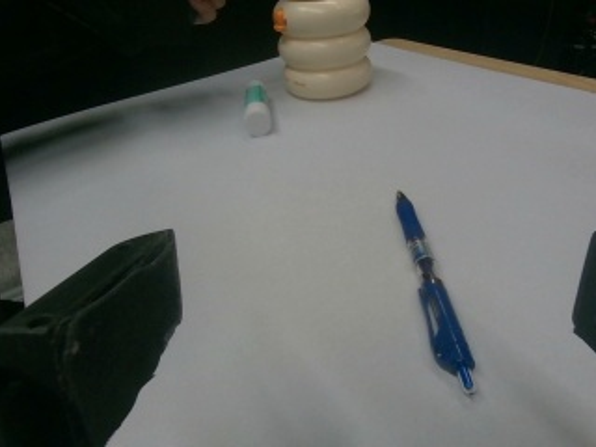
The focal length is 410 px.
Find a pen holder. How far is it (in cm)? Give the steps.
Pixel: (325, 40)
Edges: (280, 49), (367, 49)
Apparent size = 367 - 280 = 87 px
True size ~ 9.4 cm
Depth = focal length * true size / apparent size = 410 * 9.4 / 87 = 44.3 cm
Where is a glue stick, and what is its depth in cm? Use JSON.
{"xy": [257, 103], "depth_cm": 39.1}
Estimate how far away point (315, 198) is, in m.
0.298
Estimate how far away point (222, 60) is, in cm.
60.4
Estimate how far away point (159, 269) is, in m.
0.077
